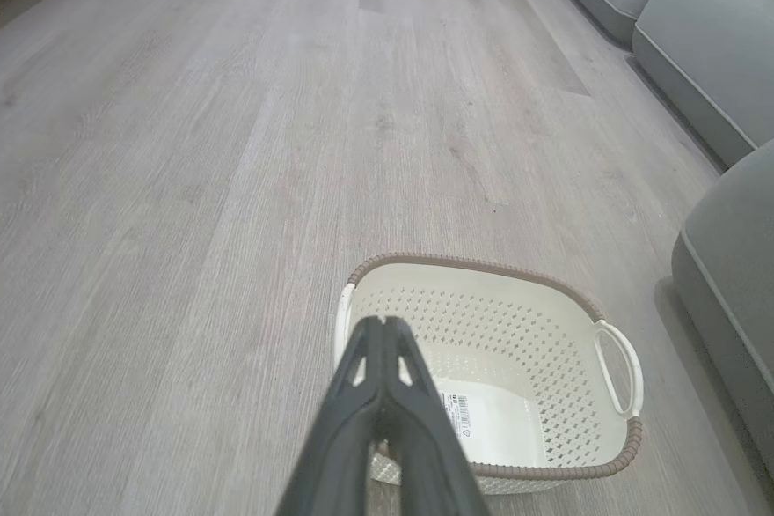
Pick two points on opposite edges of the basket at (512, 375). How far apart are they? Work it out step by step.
True size ≈ 31.0 cm
Endpoints: (378, 257), (620, 470)
Size in pixels = √((620 − 378)² + (470 − 257)²) = 322 px
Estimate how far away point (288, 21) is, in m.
1.243
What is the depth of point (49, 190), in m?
0.659
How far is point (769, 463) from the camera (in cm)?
53.7
